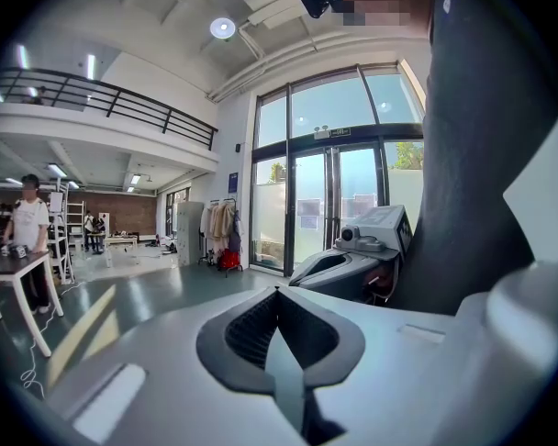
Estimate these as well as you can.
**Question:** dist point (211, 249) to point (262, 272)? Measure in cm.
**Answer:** 123 cm

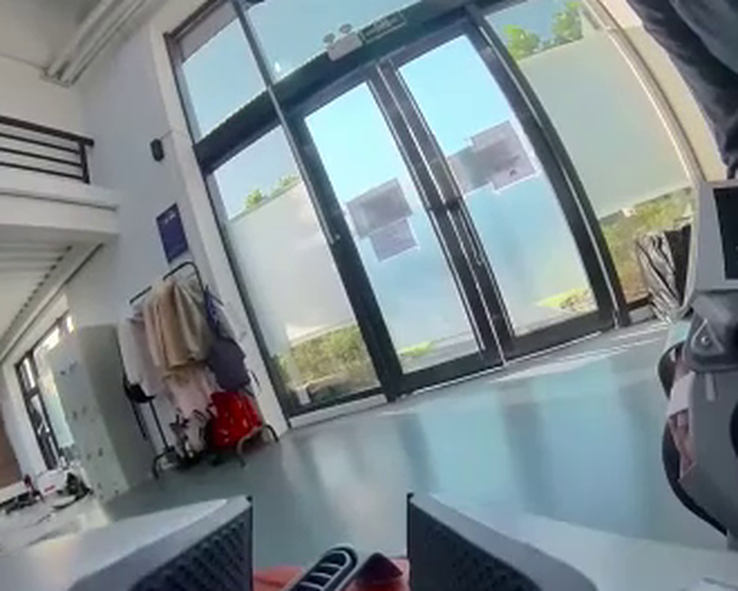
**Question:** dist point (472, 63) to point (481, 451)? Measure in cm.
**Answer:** 244 cm

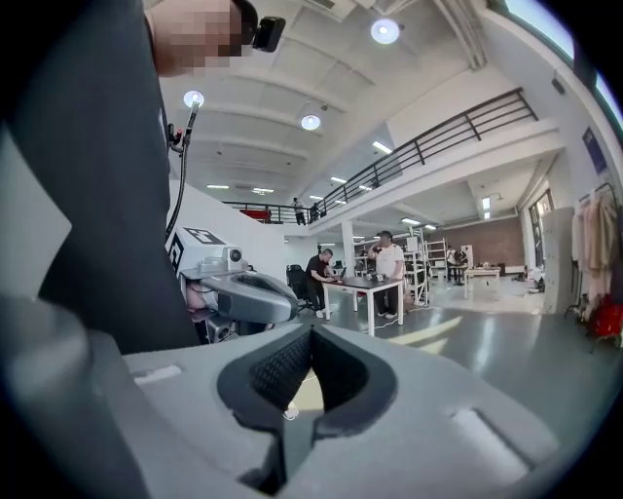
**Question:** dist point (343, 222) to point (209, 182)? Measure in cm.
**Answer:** 695 cm

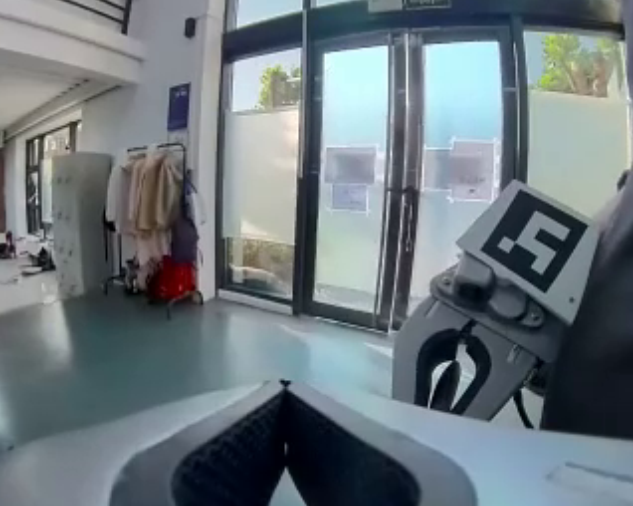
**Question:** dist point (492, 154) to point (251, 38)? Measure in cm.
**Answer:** 225 cm

